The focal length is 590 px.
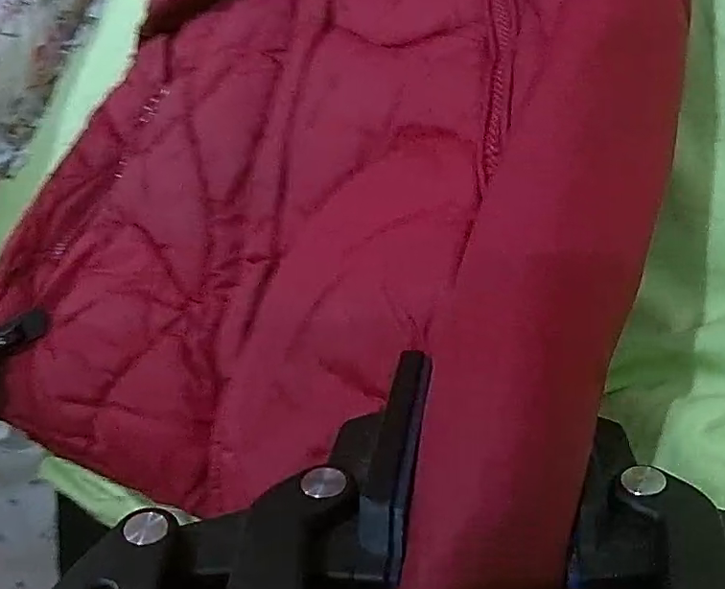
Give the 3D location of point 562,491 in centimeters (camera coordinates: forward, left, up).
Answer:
(8.6, -3.0, -3.2)

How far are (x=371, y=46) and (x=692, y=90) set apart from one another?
160 millimetres

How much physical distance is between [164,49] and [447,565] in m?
0.49

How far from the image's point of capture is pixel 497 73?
0.706 feet

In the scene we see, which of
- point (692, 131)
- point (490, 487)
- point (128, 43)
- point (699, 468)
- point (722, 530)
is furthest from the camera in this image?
point (128, 43)

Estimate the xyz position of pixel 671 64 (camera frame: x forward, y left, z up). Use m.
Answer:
(0.136, -0.083, 0.062)

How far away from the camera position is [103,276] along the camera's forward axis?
0.39m

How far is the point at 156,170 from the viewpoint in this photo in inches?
15.82

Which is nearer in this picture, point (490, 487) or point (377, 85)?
point (490, 487)

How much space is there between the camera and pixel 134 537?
7.6 centimetres

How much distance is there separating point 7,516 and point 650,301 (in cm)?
95.5

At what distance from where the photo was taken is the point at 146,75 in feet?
1.54

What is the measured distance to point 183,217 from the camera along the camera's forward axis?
35.9 cm

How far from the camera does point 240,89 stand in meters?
0.36

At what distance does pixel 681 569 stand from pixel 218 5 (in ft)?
1.50

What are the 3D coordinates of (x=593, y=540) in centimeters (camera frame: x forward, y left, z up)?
(7.4, -3.1, -3.6)

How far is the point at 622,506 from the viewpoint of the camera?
0.250 ft

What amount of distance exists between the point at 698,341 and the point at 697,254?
0.089ft

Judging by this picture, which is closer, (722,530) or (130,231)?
(722,530)

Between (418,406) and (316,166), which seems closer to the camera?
(418,406)

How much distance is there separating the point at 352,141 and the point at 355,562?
0.699 ft

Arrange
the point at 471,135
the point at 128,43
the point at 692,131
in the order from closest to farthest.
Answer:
the point at 692,131 → the point at 471,135 → the point at 128,43

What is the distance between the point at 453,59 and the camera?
9.19 inches
